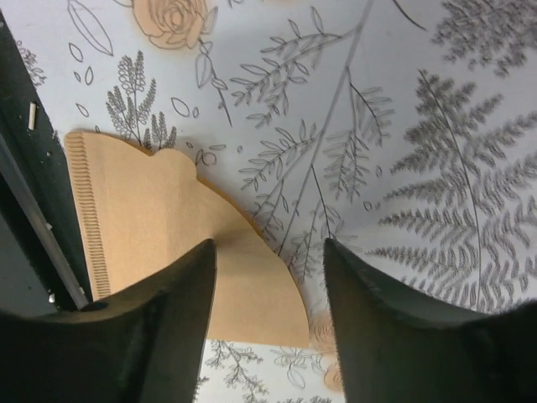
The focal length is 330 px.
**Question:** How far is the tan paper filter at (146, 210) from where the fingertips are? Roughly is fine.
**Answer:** Roughly 2in.

